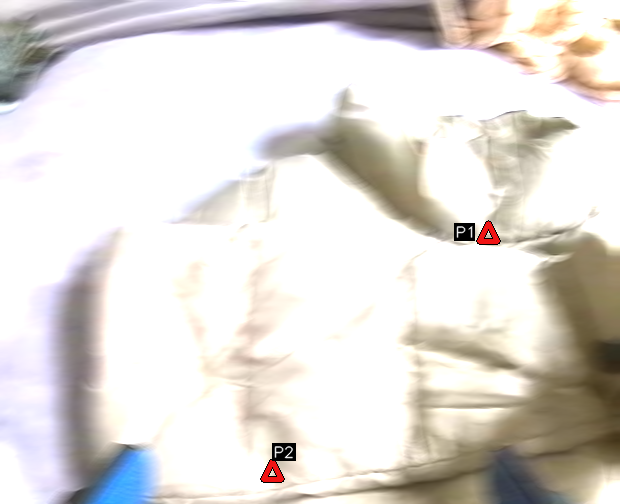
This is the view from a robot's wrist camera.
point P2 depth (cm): 19.4
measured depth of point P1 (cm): 29.4
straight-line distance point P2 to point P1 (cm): 23.0
